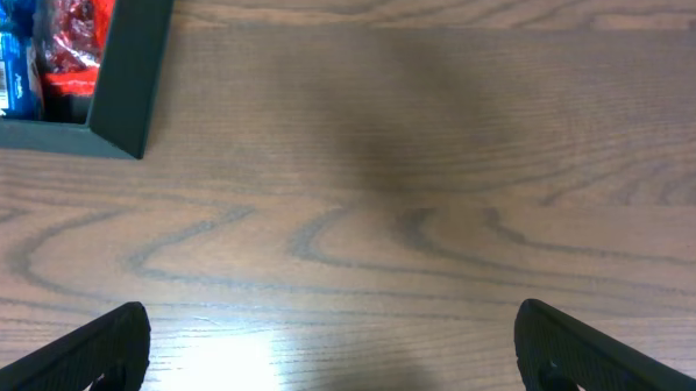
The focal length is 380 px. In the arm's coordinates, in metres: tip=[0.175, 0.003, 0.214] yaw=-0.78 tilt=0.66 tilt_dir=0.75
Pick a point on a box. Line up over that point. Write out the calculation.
Box: at (111, 136)
Going straight down, the gripper lands at: (318, 296)
Error right in the image ≈ -0.158 m
Error up in the image ≈ 0.117 m
Image right, in the arm's axes = (cos(yaw), sin(yaw)) = (cos(-0.78), sin(-0.78)) = (0.711, -0.703)
Image up, in the arm's axes = (-sin(yaw), cos(yaw)) = (0.703, 0.711)
Move = error right × image right + error up × image up = -0.158 × (0.711, -0.703) + 0.117 × (0.703, 0.711) = (-0.030, 0.194) m
Goal = tip + move = (0.175, 0.003) + (-0.030, 0.194) = (0.145, 0.197) m
Length of the move = √((-0.030)² + 0.194²) = 0.196 m
Lined up to begin with (within 0.02 m)? 0.196 ≥ 0.02, so no
